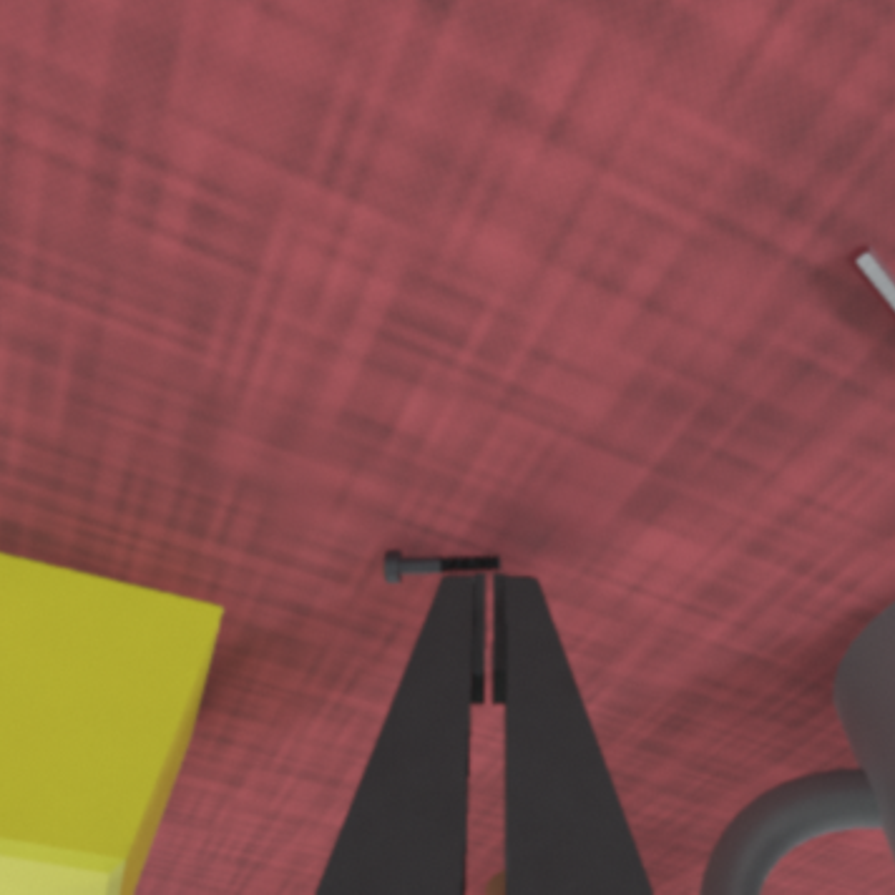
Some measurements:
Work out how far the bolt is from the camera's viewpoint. about 12.5 cm
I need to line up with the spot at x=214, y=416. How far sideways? left 4.1 cm
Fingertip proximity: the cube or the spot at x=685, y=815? the cube
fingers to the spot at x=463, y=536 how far about 1.0 cm
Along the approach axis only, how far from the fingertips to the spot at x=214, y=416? about 0.5 cm
